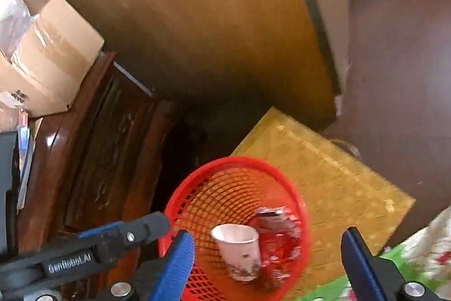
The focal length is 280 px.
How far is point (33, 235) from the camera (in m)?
0.37
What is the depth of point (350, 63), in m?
0.78
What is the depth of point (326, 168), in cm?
51.0
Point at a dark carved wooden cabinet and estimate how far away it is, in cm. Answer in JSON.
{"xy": [108, 145], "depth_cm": 51.1}
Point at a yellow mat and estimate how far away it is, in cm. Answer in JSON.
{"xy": [340, 184], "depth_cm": 48.9}
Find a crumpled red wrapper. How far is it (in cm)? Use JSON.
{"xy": [280, 242], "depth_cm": 44.5}
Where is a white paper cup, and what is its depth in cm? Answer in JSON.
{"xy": [237, 249], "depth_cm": 40.6}
